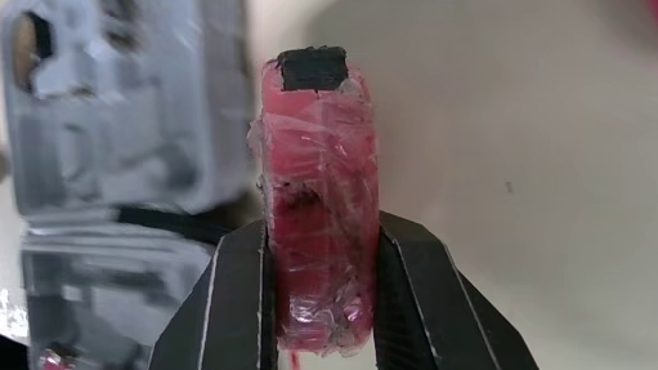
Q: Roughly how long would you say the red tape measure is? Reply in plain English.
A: It comes to about 52 mm.
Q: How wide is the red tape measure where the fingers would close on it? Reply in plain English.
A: Approximately 18 mm.
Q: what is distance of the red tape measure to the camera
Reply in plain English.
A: Roughly 77 mm from the viewpoint.
